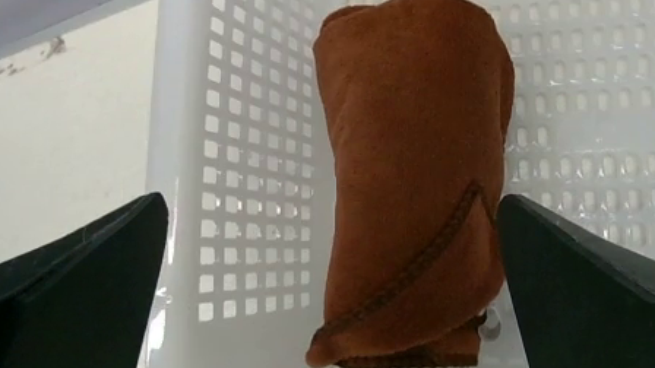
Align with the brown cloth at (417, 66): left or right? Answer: Right.
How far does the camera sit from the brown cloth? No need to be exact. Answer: 22 cm.
